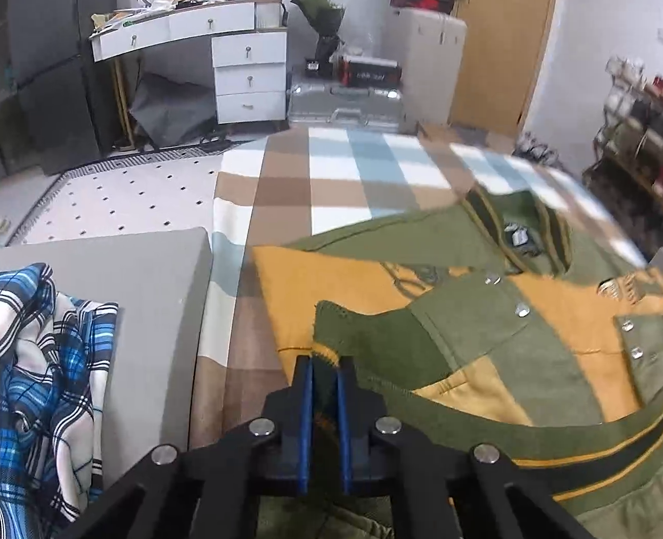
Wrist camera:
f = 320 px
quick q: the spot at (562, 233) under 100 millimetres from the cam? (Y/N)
N
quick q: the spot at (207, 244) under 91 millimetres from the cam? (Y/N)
N
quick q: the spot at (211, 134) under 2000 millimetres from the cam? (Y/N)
Y
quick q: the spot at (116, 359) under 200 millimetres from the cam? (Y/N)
Y
